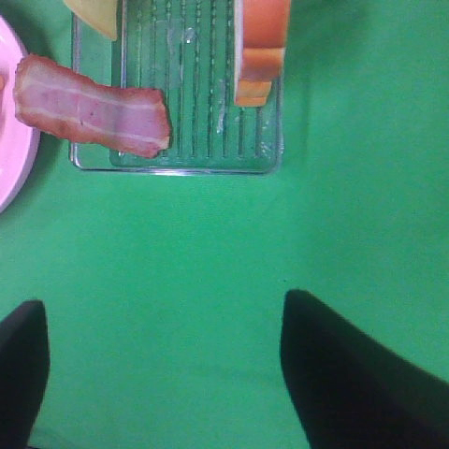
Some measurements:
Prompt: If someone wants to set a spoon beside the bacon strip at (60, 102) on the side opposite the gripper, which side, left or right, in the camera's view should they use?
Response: left

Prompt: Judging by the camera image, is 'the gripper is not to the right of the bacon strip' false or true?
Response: false

